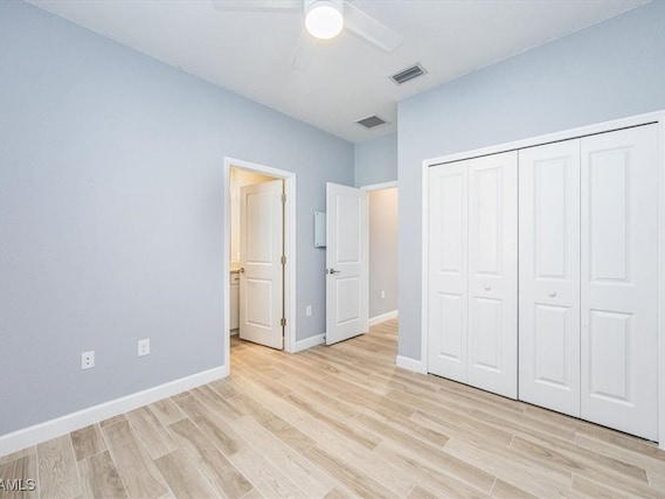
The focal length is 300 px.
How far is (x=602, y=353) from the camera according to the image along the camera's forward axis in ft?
6.83

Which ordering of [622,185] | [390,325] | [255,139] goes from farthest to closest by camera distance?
[390,325]
[255,139]
[622,185]

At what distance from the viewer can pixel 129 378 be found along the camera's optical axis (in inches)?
89.6

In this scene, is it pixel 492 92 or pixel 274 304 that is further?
pixel 274 304

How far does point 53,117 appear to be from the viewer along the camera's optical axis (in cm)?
196

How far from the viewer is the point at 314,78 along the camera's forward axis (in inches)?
108

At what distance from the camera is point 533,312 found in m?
2.38

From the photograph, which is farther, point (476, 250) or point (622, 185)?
point (476, 250)

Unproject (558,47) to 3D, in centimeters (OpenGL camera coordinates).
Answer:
(167, 150, -225)

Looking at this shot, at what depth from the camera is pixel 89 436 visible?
1.95 metres

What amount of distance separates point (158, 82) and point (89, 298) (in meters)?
1.79

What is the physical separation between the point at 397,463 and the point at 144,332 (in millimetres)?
2057

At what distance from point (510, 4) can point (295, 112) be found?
2.17 meters

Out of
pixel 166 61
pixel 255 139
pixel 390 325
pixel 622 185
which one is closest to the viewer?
pixel 622 185

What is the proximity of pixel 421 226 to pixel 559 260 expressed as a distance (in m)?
1.11

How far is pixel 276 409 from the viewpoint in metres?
2.29

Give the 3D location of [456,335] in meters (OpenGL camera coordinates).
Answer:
(1.14, -0.79, -2.77)

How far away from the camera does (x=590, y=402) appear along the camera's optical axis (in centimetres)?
212

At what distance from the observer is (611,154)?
2.05 metres

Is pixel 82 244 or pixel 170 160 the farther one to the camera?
pixel 170 160

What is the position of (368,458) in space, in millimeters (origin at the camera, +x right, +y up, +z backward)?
(211, -1225, -1758)

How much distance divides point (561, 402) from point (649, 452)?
474 millimetres

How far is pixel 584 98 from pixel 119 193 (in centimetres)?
346
